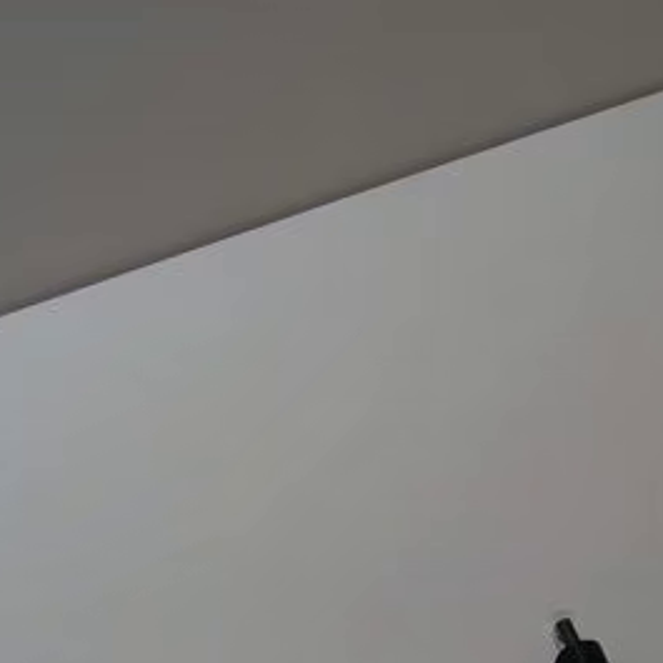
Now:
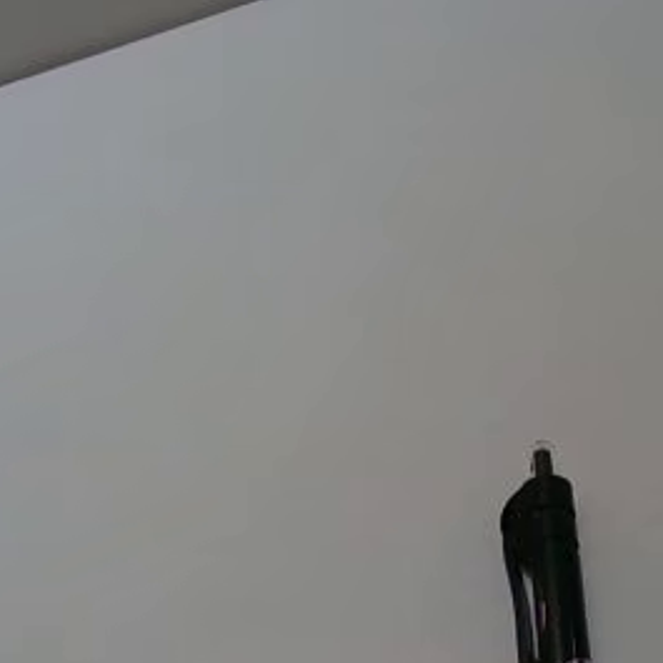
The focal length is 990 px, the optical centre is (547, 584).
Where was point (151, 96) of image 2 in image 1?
[313, 254]
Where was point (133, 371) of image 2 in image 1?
[302, 509]
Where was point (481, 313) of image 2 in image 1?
[623, 462]
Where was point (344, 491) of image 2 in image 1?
[500, 628]
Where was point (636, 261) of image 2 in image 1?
out of view
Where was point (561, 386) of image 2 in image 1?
out of view
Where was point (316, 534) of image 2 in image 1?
out of view
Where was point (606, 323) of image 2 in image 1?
out of view
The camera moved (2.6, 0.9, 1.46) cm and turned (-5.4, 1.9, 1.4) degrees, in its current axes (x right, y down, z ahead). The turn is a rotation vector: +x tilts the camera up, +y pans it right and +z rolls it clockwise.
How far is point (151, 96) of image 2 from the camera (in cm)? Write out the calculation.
Match in image 1: (313, 254)
Lens distortion: small
With the camera's turn undone = (313, 254) rotated by (5.4, -1.9, -1.4) degrees = (259, 150)
Parallax in x = 259 - 151 = 108 px
Pixels from centre = 259 - 547 = -288 px
Depth = (focal length × move right - pixels from centre × move ahead) / parallax = (990 × 2.6 - (-288) × 1.46) / 108 = (2574 - (-420.48)) / 108 = 2994.48 / 108 = 27.7 cm
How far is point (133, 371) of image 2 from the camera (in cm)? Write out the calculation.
Match in image 1: (302, 509)
Lens distortion: small
With the camera's turn undone = (302, 509) rotated by (5.4, -1.9, -1.4) degrees = (261, 420)
Parallax in x = 261 - 133 = 128 px
Pixels from centre = 261 - 547 = -286 px
Depth = (focal length × move right - pixels from centre × move ahead) / parallax = (990 × 2.6 - (-286) × 1.46) / 128 = (2574 - (-417.56)) / 128 = 2991.56 / 128 = 23.4 cm
